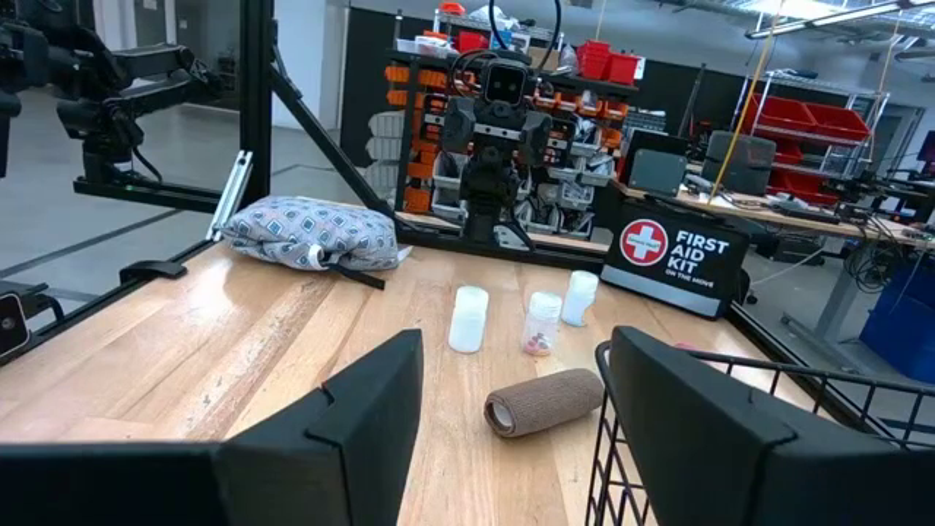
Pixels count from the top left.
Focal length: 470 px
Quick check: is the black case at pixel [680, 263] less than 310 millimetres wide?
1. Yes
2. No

1.

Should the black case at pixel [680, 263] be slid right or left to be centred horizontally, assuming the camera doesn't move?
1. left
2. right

1.

